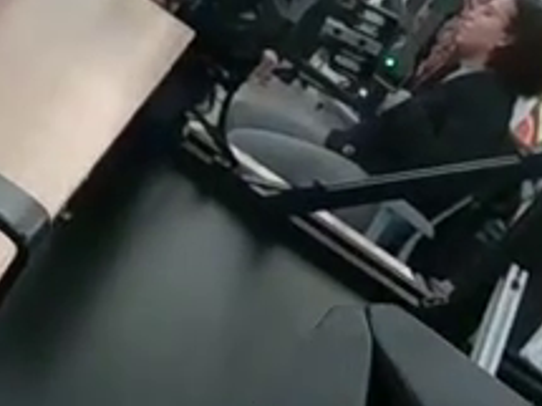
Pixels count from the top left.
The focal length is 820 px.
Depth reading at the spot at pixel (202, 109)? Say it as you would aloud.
Seventy-eight centimetres.
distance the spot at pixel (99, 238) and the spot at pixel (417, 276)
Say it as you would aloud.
Forty-nine centimetres.
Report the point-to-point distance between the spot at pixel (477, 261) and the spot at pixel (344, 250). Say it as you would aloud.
Fourteen centimetres.
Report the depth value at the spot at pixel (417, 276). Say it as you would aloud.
Ninety-three centimetres.
